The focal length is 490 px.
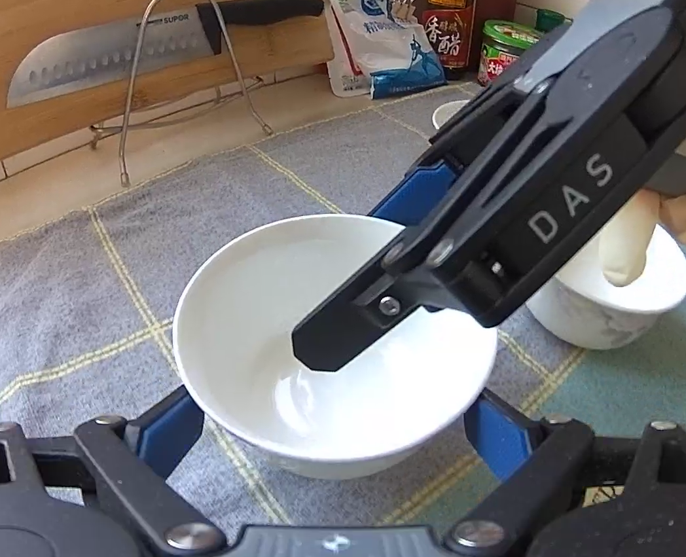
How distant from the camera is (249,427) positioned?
0.148 metres

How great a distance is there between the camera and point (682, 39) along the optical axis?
0.235ft

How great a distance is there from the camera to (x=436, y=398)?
150 millimetres

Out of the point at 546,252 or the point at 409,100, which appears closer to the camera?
the point at 546,252

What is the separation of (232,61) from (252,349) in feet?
1.007

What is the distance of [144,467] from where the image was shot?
0.253 ft

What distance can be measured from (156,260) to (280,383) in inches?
6.26

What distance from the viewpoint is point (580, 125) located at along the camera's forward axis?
7.7 centimetres

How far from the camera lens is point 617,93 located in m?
0.074

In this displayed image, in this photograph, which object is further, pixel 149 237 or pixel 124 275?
pixel 149 237

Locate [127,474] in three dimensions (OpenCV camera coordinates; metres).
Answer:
(-0.037, 0.034, 0.074)

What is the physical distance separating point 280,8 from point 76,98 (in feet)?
0.647

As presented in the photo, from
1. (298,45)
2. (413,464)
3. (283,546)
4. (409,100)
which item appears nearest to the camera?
(283,546)

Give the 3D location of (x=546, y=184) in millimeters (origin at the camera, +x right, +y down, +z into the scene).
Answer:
(36, -17, 81)

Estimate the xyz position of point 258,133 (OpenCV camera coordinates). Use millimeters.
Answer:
(-77, -134, 432)

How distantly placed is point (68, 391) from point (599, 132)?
242 mm

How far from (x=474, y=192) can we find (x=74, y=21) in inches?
13.87

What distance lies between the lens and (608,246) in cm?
14.0

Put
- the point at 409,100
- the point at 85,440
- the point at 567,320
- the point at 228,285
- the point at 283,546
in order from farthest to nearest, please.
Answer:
the point at 409,100, the point at 567,320, the point at 228,285, the point at 85,440, the point at 283,546

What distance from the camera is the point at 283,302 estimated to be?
18.6 cm

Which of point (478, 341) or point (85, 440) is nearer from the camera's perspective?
point (85, 440)

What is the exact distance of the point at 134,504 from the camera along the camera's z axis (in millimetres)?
65

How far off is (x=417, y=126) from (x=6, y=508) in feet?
1.495
